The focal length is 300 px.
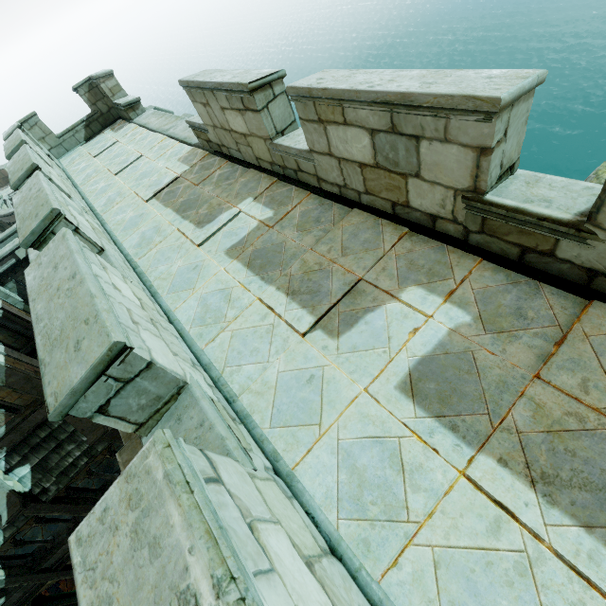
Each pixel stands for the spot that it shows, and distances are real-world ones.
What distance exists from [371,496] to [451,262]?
2245mm

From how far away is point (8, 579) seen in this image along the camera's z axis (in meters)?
11.0

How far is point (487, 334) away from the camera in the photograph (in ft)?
8.43

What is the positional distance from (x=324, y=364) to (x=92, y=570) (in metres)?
2.01

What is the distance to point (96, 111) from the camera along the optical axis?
10820 mm

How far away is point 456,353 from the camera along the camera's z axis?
8.36 feet

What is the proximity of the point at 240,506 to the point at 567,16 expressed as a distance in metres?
97.9

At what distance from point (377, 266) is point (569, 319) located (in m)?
1.69

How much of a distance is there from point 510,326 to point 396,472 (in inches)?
60.2

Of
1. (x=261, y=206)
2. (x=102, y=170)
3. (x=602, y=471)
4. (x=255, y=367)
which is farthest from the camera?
(x=102, y=170)

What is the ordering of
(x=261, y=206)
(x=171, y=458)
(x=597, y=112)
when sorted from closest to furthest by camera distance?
(x=171, y=458)
(x=261, y=206)
(x=597, y=112)

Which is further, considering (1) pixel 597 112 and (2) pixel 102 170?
(1) pixel 597 112

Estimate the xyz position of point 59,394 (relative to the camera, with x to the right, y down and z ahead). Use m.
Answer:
(-1.56, 0.58, 1.93)

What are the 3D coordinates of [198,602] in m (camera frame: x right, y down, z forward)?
(-0.35, 1.01, 1.02)

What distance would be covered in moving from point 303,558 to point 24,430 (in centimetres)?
1321

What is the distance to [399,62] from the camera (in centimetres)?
7488

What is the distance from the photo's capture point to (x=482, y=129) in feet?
7.26

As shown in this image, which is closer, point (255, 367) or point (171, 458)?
point (171, 458)

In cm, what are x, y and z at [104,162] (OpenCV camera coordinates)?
(-581, -412, 888)

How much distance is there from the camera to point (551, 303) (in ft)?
8.33

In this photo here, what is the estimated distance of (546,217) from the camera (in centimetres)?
231

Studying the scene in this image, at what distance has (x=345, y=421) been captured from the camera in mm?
2518

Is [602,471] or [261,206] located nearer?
[602,471]
